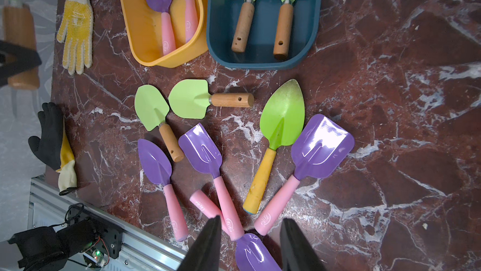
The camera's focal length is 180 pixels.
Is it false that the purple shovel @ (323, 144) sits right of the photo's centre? No.
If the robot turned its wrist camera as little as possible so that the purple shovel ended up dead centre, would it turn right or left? Right.
